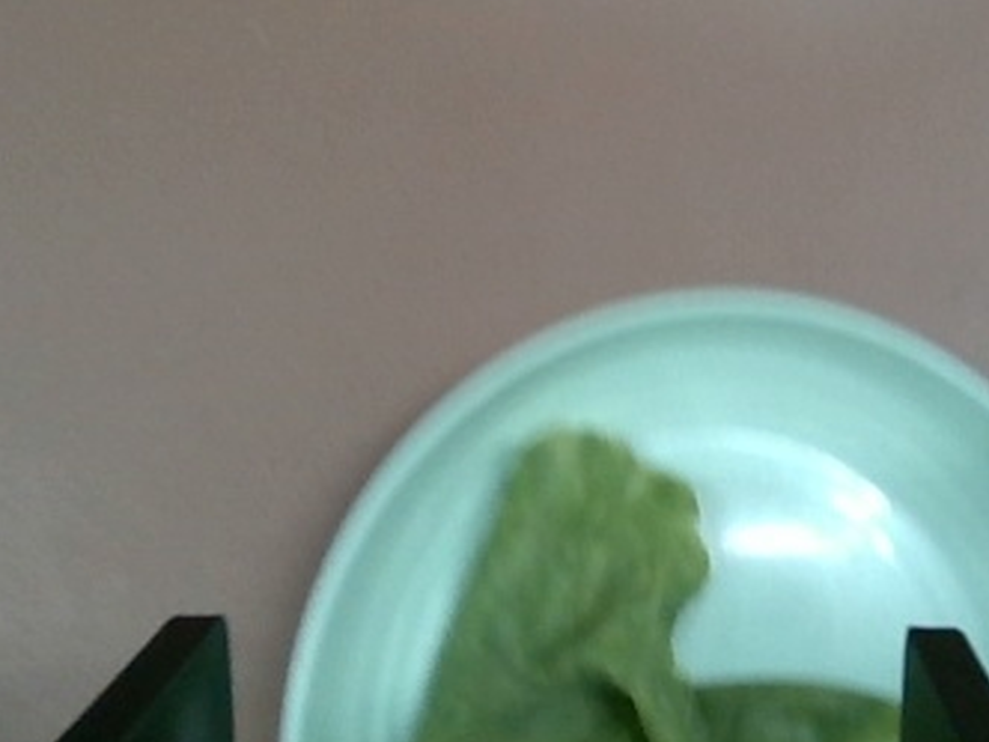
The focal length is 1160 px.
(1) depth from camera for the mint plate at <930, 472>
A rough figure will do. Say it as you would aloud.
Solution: Twenty-eight centimetres.
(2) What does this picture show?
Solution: It shows green lettuce-like leaves on a pale green dish, with my two dark gripper fingers at the bottom of the view.
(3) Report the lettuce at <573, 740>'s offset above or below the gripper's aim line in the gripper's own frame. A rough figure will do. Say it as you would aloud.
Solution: Down five centimetres.
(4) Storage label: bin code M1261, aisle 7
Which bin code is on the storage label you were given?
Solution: The bin code is M1261.
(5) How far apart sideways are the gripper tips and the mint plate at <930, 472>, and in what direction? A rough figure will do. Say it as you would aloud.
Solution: Right eight centimetres.
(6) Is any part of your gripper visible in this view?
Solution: Yes, both dark fingertips are.
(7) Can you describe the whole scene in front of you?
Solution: A round, mint-green dish with leafy greens on it sits on a plain brownish-grey surface, partly cut off by the edge of the view. Light reflects off the dish's shiny inside. The dark tips of my gripper show at the lower left and lower right.
